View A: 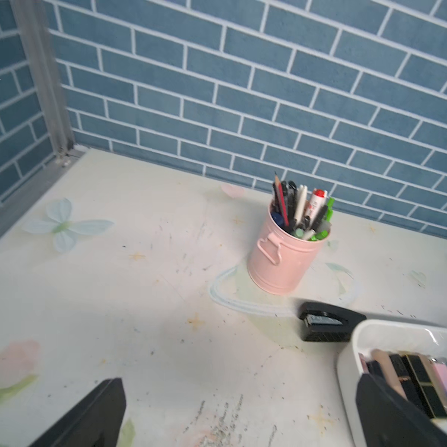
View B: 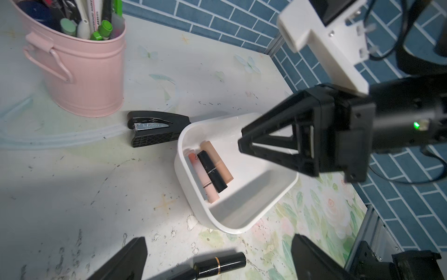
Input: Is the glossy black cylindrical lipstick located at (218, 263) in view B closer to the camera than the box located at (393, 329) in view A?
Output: yes
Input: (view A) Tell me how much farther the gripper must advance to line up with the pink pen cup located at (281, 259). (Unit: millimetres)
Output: 228 mm
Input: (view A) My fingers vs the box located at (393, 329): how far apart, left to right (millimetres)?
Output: 200 mm to the right
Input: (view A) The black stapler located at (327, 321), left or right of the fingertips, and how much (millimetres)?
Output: 126 mm to the right
